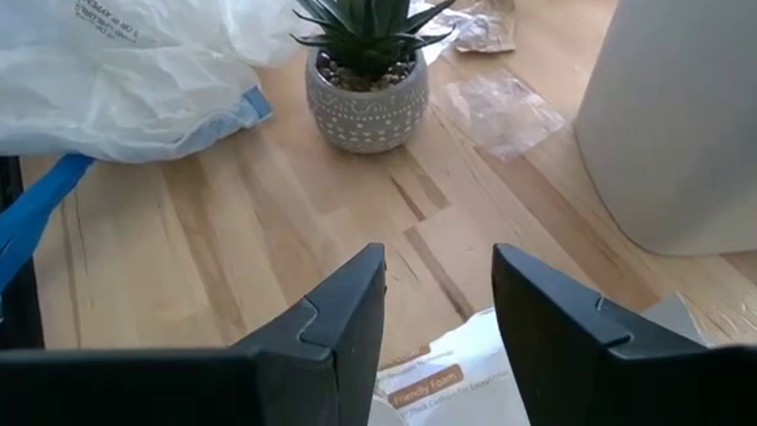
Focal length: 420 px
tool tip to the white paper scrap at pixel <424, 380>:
162 mm
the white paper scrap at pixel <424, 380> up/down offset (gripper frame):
down by 132 mm
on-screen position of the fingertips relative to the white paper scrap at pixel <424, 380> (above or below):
above
